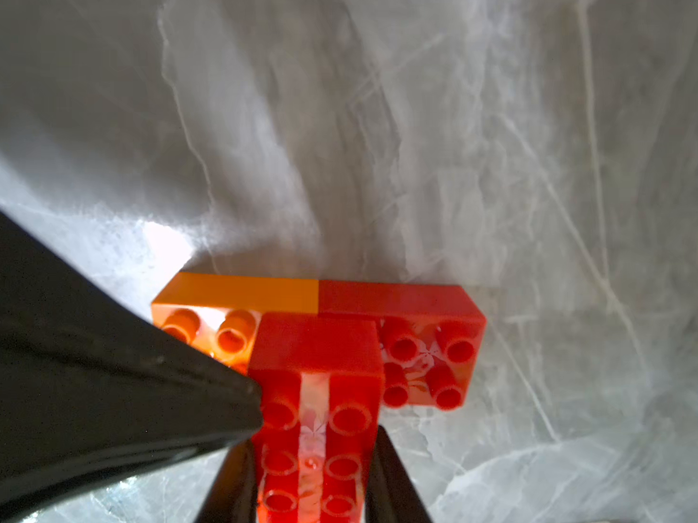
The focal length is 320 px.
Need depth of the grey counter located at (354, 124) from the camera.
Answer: It's 9.1 centimeters away.
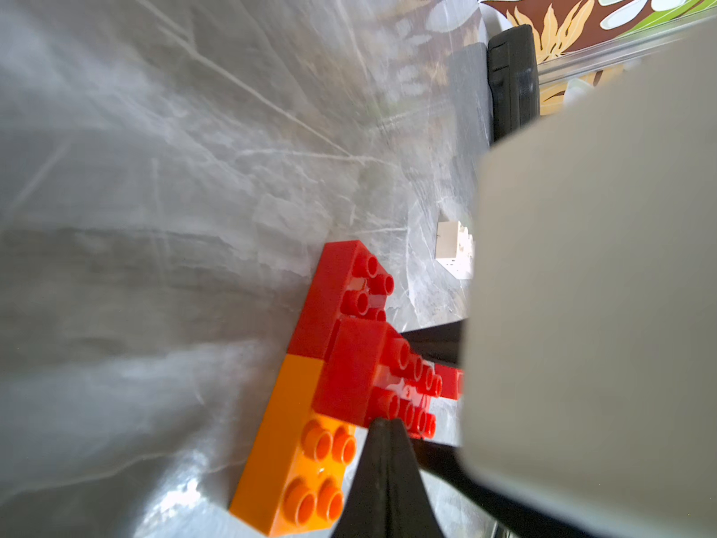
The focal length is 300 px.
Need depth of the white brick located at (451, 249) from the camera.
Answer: It's 24.8 centimeters away.
